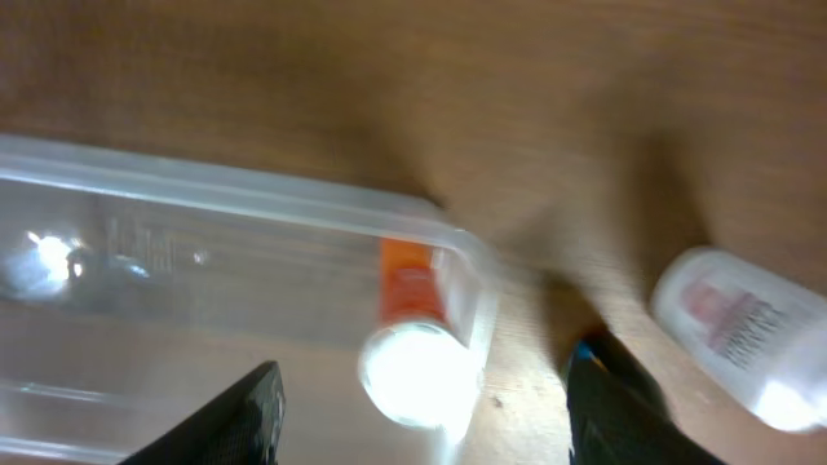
(1) Distance, please: fingertips to the small bottle near column 742, row 317. Answer in centimetres. Reply in plain English.
Solution: About 20.3 cm from the small bottle near column 742, row 317.
